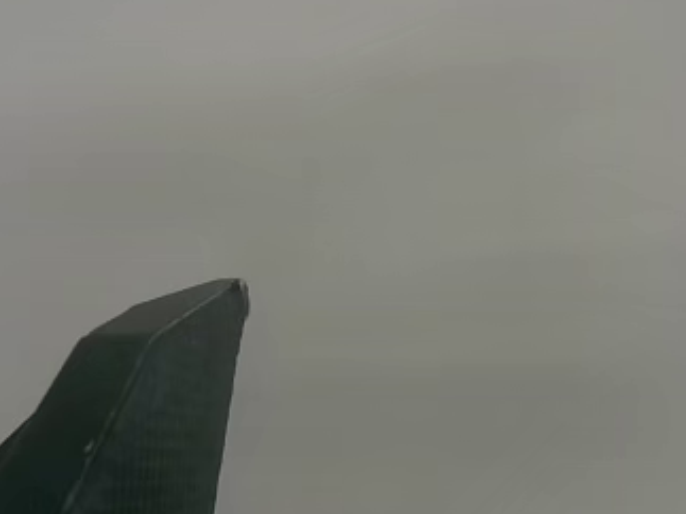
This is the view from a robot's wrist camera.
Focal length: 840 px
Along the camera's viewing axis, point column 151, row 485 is 0.073m out.
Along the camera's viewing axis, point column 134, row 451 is 0.070m out.
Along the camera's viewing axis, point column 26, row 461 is 0.065m out.
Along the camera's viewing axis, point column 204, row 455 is 0.087m out.
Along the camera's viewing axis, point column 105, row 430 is 0.067m out.
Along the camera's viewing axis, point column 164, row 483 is 0.076m out.
